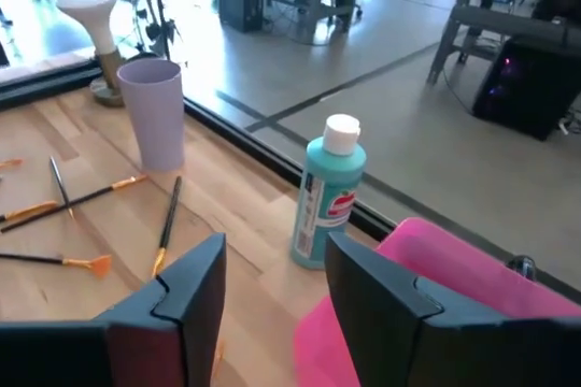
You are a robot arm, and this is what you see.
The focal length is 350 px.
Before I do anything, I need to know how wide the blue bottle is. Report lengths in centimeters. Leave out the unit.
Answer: 4.8
